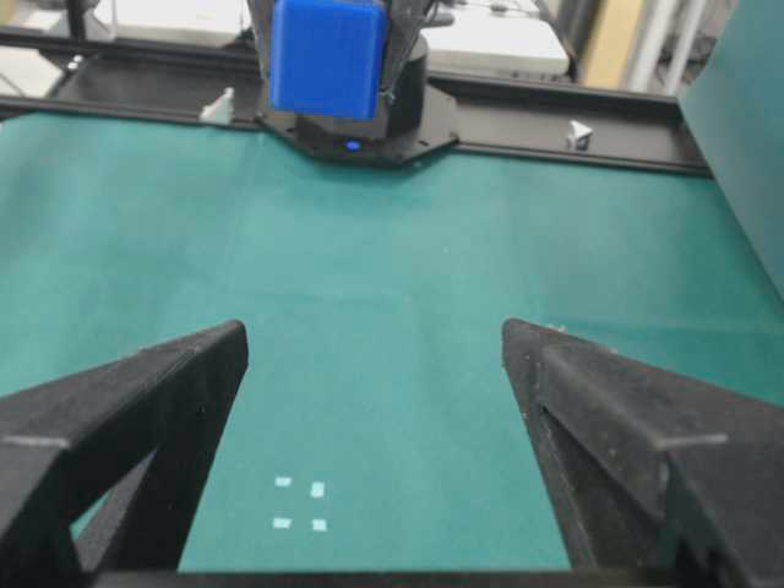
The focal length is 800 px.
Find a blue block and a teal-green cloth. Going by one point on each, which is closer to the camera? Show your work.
Blue block: pixel (327, 42), depth ≈ 28.0 cm
Teal-green cloth: pixel (374, 282), depth ≈ 60.8 cm
Depths: 28.0 < 60.8
Closer to the camera: blue block
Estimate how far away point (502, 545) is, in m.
0.455
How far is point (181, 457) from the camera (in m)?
0.128
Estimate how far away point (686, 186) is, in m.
0.755
